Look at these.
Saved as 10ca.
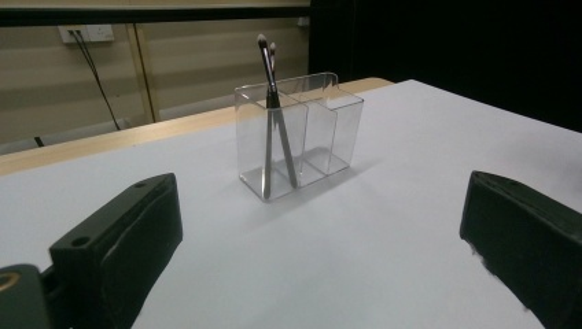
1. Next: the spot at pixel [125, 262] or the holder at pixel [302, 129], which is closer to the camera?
The spot at pixel [125, 262].
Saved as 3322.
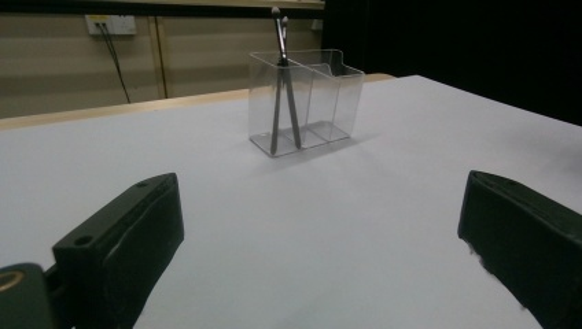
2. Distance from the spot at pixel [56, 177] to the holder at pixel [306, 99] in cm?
About 24.8 centimeters.
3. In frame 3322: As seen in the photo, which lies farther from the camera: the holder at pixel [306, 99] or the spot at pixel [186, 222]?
The holder at pixel [306, 99].
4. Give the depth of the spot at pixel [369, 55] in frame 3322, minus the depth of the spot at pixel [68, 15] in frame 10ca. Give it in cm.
72.4 centimeters.
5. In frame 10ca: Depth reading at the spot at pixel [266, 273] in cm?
About 23.1 centimeters.
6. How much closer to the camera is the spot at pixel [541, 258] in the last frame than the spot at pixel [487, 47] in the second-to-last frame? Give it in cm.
89.6 centimeters.
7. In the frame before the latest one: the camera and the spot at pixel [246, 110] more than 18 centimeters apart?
Yep.
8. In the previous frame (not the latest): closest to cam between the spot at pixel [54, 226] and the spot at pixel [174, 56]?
The spot at pixel [54, 226].
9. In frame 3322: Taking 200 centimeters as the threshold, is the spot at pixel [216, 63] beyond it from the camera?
Nope.
